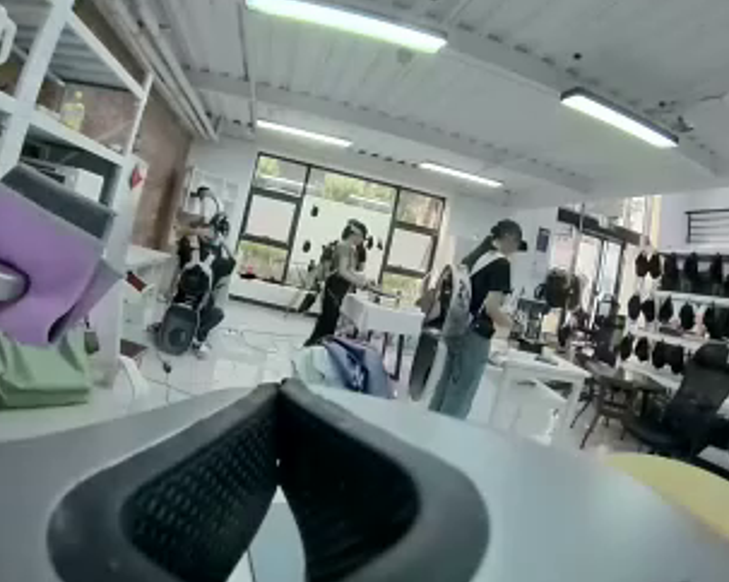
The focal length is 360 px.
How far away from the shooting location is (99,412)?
3.641 ft

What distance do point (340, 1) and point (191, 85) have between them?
231.4cm

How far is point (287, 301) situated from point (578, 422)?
3.69 m

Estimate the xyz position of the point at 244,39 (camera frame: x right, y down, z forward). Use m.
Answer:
(-0.996, -2.191, 2.563)

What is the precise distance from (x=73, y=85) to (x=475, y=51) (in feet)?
8.84

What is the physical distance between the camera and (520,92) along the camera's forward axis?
111.46 inches

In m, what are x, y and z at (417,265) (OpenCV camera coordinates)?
(0.745, -0.342, 5.205)

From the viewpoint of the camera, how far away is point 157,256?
10.582 ft

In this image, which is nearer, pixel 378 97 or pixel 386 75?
pixel 386 75

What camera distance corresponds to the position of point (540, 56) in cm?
224.5

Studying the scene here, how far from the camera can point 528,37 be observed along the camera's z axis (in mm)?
2055

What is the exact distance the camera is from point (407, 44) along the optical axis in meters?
1.86

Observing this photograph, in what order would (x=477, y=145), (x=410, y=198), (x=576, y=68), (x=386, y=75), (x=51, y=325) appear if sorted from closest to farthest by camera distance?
(x=51, y=325) < (x=576, y=68) < (x=386, y=75) < (x=477, y=145) < (x=410, y=198)

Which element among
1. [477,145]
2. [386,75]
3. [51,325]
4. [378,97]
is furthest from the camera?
[477,145]

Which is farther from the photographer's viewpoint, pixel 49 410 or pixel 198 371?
pixel 198 371

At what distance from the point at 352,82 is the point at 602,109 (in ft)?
7.27

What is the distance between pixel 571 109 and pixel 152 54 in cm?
372.6

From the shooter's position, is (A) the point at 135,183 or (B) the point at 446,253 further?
(B) the point at 446,253

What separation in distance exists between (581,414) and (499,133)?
314.3 cm

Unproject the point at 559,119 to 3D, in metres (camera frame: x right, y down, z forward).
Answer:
(1.949, -1.546, 3.165)

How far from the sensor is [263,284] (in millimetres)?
4869

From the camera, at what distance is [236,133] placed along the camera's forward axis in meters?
4.30

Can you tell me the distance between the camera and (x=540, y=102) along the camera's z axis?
292.1 centimetres
